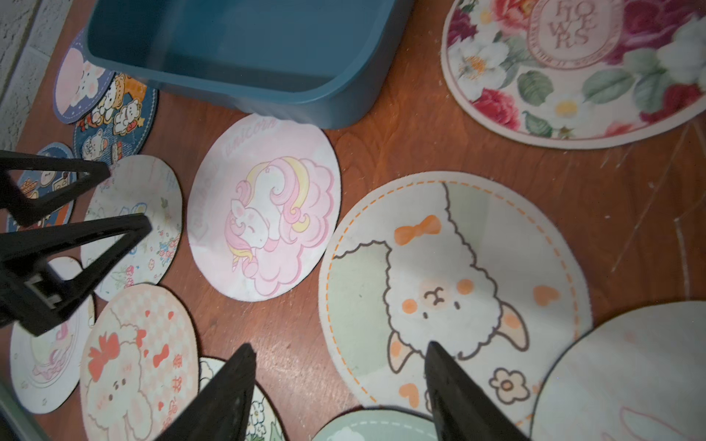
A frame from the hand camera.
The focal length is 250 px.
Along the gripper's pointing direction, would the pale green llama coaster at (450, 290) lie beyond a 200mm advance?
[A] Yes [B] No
B

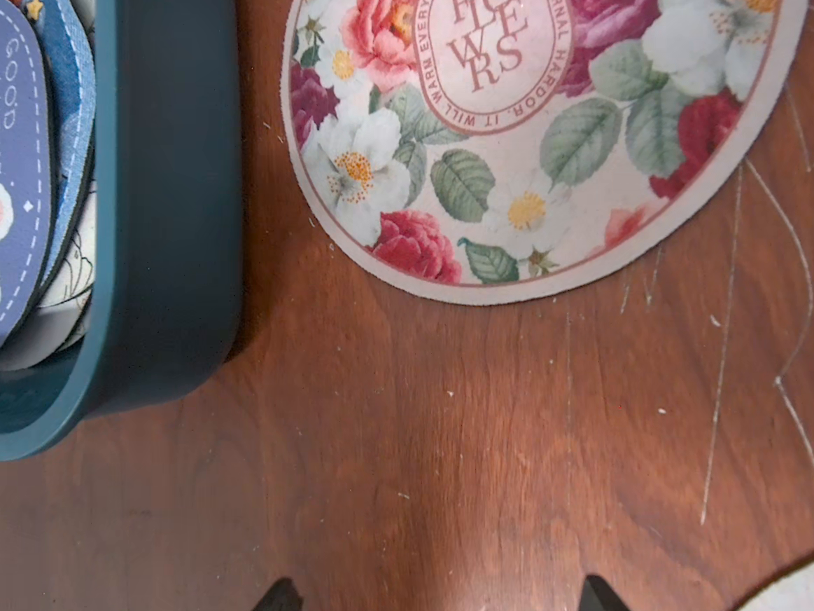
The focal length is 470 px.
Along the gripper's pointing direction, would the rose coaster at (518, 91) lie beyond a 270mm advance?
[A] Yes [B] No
B

